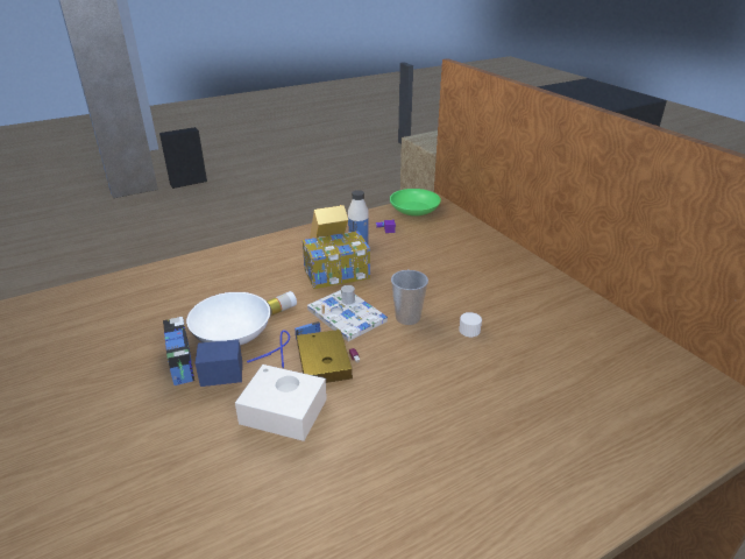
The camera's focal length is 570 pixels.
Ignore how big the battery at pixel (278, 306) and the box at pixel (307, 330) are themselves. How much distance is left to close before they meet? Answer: ~3.5 in
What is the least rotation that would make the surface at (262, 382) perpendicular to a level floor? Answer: ~90 deg
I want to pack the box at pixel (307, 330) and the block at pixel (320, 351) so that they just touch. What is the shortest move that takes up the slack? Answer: ~0.5 in
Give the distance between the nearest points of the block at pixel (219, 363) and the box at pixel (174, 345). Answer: ~0.4 in
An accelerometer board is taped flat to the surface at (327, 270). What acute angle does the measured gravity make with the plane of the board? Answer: ~0 deg
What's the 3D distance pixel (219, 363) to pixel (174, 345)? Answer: ~3.7 in
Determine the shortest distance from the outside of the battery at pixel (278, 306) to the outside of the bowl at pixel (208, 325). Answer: ~0.6 in
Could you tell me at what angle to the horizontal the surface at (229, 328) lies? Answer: ~0 deg
